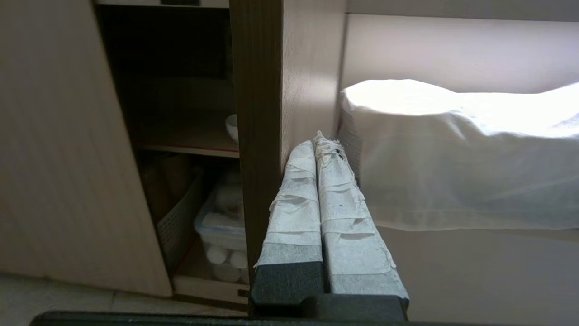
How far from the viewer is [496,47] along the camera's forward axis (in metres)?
0.750

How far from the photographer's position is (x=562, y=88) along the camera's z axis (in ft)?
2.361

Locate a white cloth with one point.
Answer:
[456,154]

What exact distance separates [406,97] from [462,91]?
274 millimetres

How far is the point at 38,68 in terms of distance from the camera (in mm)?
550

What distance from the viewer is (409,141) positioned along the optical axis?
0.597m

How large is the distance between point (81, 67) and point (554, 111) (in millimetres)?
982

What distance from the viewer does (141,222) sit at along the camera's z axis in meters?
0.731

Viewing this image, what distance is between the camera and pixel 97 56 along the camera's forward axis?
522 millimetres

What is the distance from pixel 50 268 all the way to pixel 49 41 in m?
0.734

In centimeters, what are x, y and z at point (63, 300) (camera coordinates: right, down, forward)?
(-73.1, 43.2, 92.2)

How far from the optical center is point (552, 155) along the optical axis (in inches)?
22.52

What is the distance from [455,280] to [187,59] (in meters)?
0.975

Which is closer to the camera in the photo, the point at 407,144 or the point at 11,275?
the point at 407,144

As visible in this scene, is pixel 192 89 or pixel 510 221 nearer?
pixel 510 221

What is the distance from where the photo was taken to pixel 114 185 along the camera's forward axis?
2.227ft

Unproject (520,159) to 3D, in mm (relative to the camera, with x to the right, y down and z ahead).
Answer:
(460, -14, 577)
